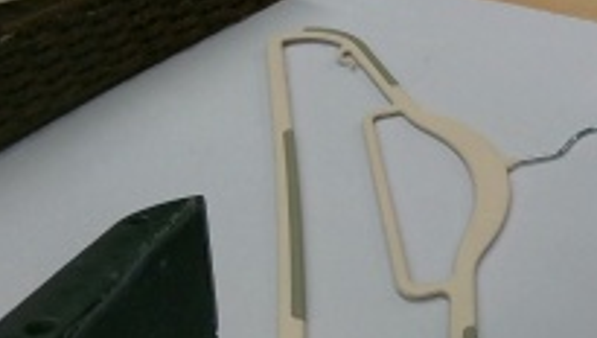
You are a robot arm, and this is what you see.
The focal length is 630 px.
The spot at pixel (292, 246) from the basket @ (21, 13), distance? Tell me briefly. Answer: Around 25 cm, point to point.
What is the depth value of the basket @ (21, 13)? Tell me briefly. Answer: Approximately 45 cm.
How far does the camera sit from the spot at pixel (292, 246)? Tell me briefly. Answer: Estimated at 32 cm.
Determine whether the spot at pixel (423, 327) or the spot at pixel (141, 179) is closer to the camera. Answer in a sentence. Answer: The spot at pixel (423, 327) is nearer the lens.
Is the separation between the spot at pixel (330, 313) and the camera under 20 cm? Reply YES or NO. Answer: NO
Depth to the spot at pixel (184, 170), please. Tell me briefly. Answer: Approximately 40 cm.
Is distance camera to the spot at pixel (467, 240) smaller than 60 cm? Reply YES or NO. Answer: YES
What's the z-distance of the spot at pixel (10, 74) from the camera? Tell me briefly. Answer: Close to 45 cm.
